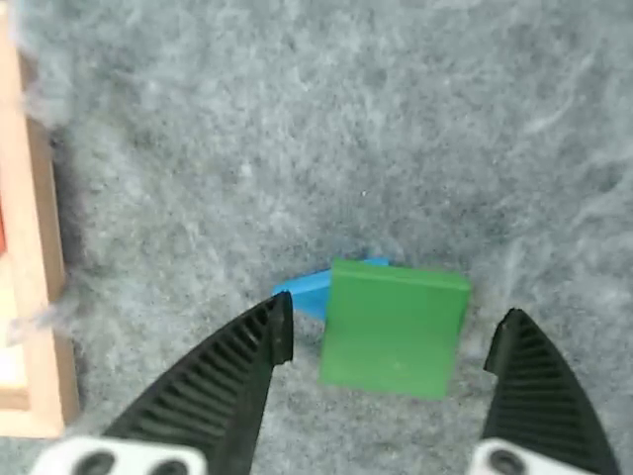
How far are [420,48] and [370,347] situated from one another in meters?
0.08

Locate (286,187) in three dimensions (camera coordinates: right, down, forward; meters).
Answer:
(-0.011, -0.014, 0.124)

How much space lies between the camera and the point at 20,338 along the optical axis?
13.2cm

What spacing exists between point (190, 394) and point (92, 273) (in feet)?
0.20

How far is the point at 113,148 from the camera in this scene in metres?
0.12

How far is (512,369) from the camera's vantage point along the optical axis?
98 millimetres

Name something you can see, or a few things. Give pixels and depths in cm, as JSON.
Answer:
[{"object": "green square", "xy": [395, 327], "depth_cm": 11.7}]

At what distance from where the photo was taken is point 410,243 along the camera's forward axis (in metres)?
0.13

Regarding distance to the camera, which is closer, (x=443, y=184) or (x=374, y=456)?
(x=443, y=184)

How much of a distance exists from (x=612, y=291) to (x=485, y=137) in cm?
6.1

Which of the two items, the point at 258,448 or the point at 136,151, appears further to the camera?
the point at 258,448

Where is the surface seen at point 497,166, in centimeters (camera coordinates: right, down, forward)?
(4.6, -1.9, 12.2)

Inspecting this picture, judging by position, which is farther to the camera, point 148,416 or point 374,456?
point 374,456

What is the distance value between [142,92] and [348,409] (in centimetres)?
11.1

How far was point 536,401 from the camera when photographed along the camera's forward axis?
8.9 cm

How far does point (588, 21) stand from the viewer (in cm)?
11.2

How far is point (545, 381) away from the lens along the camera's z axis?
0.309 feet

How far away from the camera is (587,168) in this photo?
12.1 centimetres
